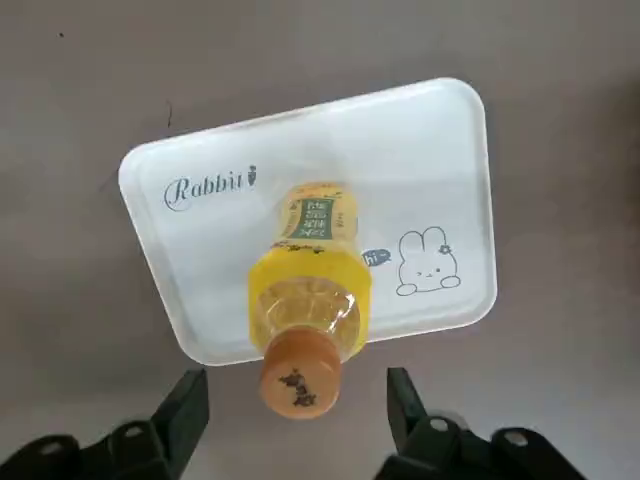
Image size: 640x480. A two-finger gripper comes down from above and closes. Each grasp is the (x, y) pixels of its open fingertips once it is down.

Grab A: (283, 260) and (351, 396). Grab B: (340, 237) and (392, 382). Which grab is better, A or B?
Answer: A

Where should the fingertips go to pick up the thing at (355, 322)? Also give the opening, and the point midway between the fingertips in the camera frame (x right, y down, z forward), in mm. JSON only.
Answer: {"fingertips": [[241, 290], [386, 359]], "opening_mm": 70, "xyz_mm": [-2, 36, 164]}

